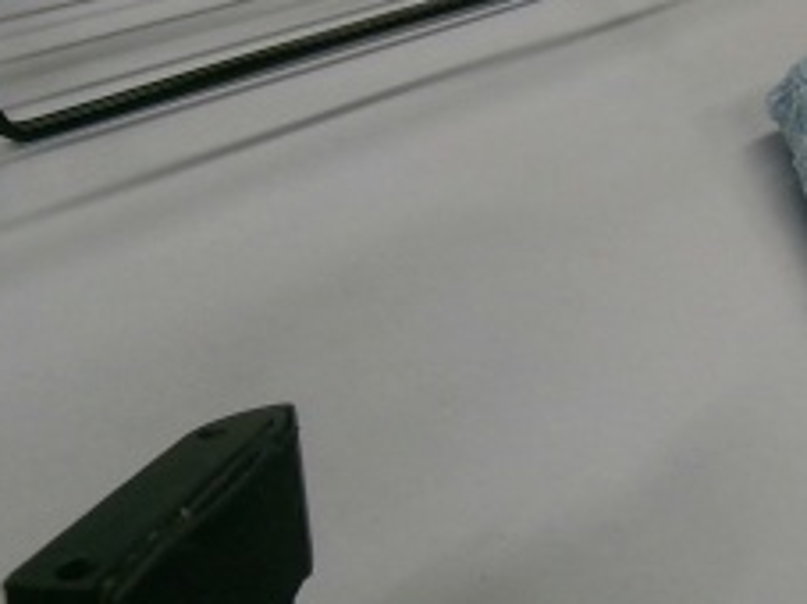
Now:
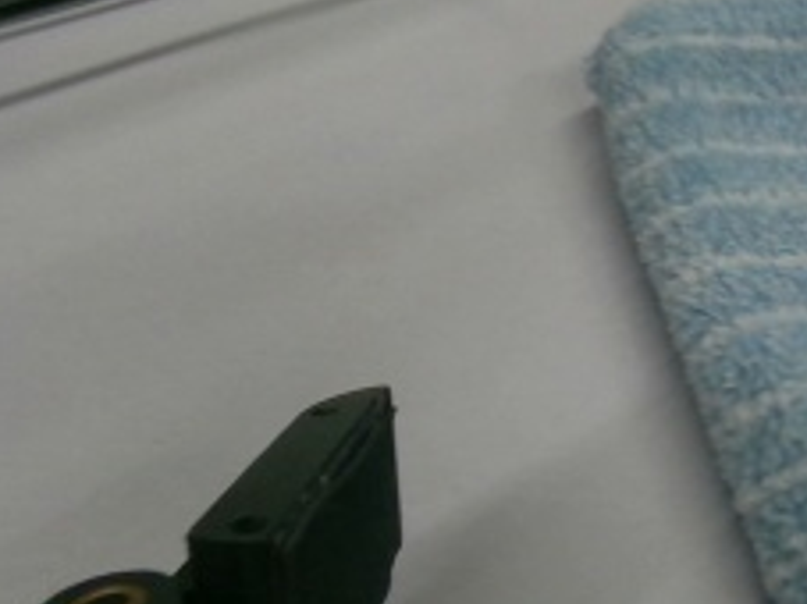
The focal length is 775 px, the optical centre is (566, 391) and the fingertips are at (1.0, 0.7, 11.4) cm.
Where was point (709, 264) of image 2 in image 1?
out of view
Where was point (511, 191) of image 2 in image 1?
[707, 205]
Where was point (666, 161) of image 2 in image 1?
out of view
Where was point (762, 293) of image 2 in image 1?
out of view
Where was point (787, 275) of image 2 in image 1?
out of view
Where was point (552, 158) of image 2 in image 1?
[737, 177]
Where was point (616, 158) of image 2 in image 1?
out of view
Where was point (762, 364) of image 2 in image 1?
out of view
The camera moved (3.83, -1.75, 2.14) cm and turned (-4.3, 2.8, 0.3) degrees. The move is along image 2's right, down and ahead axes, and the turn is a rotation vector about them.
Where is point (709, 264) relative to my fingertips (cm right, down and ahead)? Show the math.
In image 1: out of view, so can't triangulate
Depth by eye ≈ 14.3 cm
Right of the camera = (x - centre x) * depth / focal length = (709 - 566) * 14.3 / 775 = 2.6 cm
Down from the camera = (y - centre y) * depth / focal length = (264 - 391) * 14.3 / 775 = -2.3 cm
From the fingertips = (right, down, depth) - fingertips = (2.6, -2.3, 14.3) - (1.0, 0.7, 11.4) = (1.6, -3.0, 2.9) cm
Between the fingers? no
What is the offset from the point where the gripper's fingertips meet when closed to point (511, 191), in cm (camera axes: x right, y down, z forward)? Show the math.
In image 1: (707, 205)
Lens distortion: small
With the camera's turn undone = (707, 205) rotated by (4.3, -2.8, -0.3) degrees = (670, 143)
Shift in x = 670 - 511 = 159 px
Pixels from centre = 670 - 566 = 104 px
Depth = (focal length * move right - pixels from centre * move ahead) / shift = (775 * 3.83 - 104 * 2.14) / 159 = (2968.25 - 222.56) / 159 = 2745.69 / 159 = 17.3 cm
Right of the camera = (x - centre x) * depth / focal length = (511 - 566) * 17.3 / 775 = -1.2 cm
Down from the camera = (y - centre y) * depth / focal length = (191 - 391) * 17.3 / 775 = -4.5 cm
From the fingertips = (right, down, depth) - fingertips = (-1.2, -4.5, 17.3) - (1.0, 0.7, 11.4) = (-2.2, -5.2, 5.9) cm
Between the fingers? no
